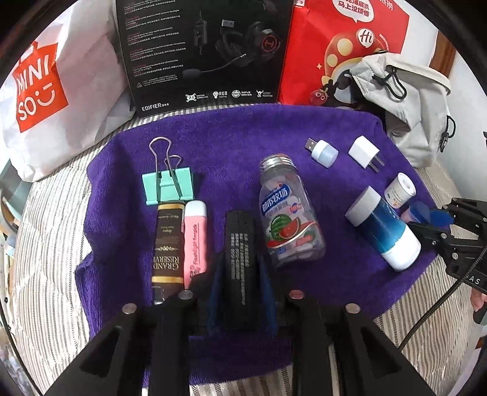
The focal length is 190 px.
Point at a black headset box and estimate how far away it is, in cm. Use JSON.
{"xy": [190, 54], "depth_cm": 16.1}
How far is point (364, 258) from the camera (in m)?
0.133
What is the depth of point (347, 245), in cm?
13.8
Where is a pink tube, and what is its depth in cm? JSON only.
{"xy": [195, 210], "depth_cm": 13.4}
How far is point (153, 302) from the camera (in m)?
0.104
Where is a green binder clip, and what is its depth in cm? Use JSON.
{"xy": [171, 185], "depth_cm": 14.2}
